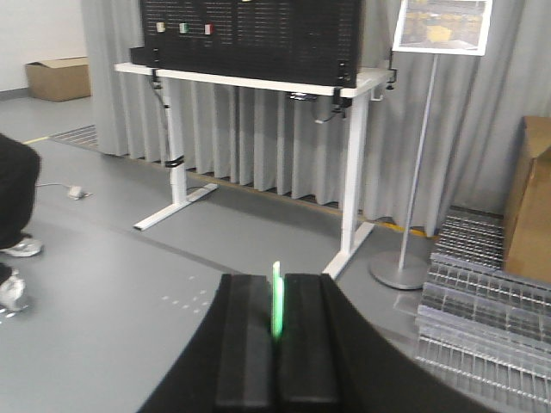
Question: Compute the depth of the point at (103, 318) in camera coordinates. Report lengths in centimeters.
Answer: The depth is 160.2 cm.

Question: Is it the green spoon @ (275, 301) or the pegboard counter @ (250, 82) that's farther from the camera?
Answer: It would be the pegboard counter.

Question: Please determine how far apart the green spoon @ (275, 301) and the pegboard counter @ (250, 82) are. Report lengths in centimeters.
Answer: That's roughly 158.2 cm.

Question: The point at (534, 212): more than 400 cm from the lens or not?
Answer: No.

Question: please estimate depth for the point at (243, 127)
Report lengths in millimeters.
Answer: I'd estimate 2524 mm.

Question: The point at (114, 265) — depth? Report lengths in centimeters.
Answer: About 191.8 cm from the camera.

